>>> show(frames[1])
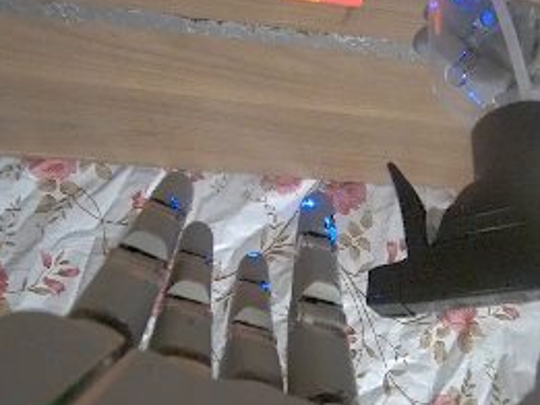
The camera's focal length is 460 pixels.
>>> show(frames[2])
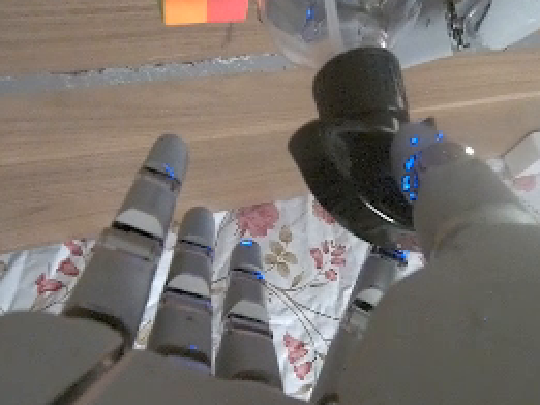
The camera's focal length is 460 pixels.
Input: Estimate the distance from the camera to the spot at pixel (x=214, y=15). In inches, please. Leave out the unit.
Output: 11.5
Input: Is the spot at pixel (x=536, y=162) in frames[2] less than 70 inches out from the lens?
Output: yes
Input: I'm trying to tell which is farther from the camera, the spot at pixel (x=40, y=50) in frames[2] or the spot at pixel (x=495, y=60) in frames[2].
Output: spot at pixel (x=495, y=60) in frames[2]
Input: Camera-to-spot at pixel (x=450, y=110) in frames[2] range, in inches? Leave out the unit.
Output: 23.2
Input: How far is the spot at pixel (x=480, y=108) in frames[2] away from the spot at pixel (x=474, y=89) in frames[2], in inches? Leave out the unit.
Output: 2.1
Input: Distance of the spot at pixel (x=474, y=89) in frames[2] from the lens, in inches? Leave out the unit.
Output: 22.4
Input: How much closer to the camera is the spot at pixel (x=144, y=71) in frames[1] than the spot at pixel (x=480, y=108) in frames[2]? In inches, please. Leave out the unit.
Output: 6.8
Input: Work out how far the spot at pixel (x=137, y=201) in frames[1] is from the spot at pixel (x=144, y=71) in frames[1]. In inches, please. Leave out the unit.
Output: 8.3
